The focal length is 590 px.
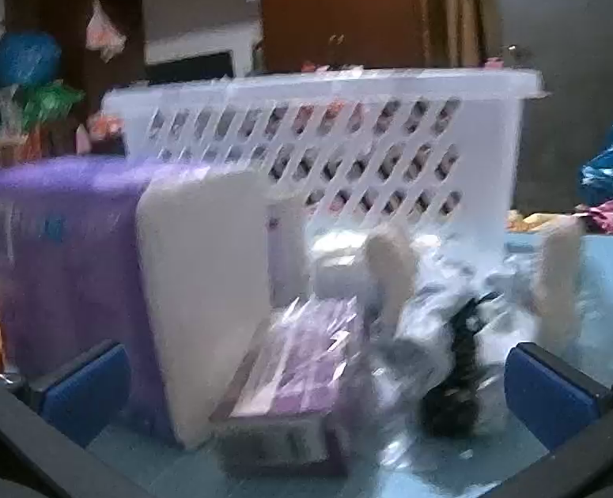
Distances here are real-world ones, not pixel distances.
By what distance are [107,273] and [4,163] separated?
335.1 centimetres

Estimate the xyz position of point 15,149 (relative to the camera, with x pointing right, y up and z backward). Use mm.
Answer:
(-1640, 538, -3004)

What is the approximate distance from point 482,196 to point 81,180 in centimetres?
22.6

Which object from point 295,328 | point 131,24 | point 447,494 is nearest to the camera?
point 447,494

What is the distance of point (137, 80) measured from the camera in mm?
3519

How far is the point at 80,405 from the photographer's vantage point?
0.345ft

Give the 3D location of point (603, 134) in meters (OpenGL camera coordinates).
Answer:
(1.417, 0.526, -2.523)

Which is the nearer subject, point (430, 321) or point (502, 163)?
point (430, 321)

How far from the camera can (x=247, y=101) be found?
33.8 cm

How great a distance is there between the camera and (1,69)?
302.5 cm

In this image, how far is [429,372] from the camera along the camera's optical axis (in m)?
0.190

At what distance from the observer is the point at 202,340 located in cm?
20.0

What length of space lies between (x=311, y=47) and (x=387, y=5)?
1.374ft

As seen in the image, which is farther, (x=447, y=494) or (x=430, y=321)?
(x=430, y=321)

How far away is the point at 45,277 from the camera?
209mm

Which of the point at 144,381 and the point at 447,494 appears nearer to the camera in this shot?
the point at 447,494

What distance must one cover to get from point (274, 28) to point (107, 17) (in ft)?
4.069

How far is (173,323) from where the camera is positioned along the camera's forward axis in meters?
0.189

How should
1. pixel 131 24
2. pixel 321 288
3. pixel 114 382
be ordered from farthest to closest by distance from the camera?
1. pixel 131 24
2. pixel 321 288
3. pixel 114 382

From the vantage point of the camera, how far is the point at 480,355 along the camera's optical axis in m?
0.196

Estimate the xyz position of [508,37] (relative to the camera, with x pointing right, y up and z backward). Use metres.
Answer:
(0.964, 0.996, -2.565)

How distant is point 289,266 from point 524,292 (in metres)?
0.136

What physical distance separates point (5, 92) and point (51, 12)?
0.616 m
